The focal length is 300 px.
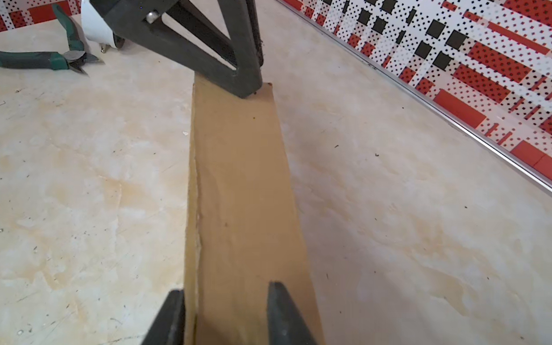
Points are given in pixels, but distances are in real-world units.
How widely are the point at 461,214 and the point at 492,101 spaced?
19.9cm

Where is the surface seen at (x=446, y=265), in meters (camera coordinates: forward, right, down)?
(0.327, 0.154, 0.079)

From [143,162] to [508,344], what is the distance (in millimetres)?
358

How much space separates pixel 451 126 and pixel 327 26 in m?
0.280

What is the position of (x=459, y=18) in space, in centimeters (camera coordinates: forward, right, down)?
(44.1, 24.5, -19.9)

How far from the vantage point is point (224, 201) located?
12.6 centimetres

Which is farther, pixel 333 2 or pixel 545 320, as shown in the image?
pixel 333 2

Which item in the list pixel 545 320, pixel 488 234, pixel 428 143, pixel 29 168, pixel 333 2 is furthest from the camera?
pixel 333 2

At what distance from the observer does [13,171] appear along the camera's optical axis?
0.272 meters

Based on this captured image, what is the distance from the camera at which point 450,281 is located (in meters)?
0.318

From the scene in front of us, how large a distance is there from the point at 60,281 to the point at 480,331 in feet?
1.156

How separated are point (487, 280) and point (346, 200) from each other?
13.5cm

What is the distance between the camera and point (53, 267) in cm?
23.8

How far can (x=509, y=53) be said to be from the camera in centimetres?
42.6

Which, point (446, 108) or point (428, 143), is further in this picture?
point (446, 108)

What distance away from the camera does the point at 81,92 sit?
34.8 centimetres

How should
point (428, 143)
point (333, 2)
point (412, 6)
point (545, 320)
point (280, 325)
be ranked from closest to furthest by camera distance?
point (280, 325) < point (545, 320) < point (428, 143) < point (412, 6) < point (333, 2)

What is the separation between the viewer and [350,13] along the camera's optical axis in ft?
1.781

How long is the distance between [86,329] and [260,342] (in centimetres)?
19.8

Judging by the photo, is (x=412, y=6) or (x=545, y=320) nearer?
(x=545, y=320)

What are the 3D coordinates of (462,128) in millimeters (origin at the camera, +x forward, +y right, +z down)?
(483, 260, -64)

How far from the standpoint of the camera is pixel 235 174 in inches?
5.37

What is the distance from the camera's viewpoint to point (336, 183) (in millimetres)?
353
